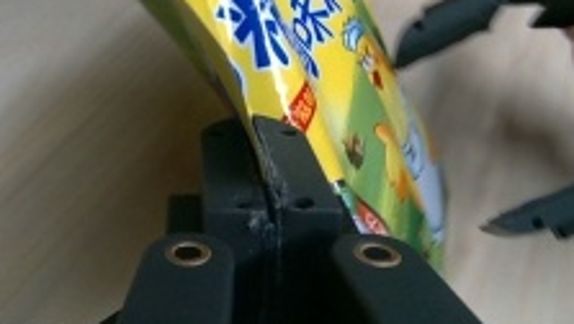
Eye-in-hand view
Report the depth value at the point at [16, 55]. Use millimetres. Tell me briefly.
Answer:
Measured from the camera, the point at [16, 55] is 163 mm away.
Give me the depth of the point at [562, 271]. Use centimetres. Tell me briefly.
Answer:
Along the camera's viewing axis, the point at [562, 271] is 27 cm out.
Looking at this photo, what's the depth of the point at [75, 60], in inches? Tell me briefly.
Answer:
In this image, the depth of the point at [75, 60] is roughly 7 in.
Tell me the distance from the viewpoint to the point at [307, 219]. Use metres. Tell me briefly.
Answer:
The distance from the camera to the point at [307, 219] is 0.08 m.
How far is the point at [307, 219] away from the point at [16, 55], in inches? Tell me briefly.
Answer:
The distance separating the point at [307, 219] and the point at [16, 55] is roughly 5 in.
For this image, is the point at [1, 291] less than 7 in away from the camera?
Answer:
Yep
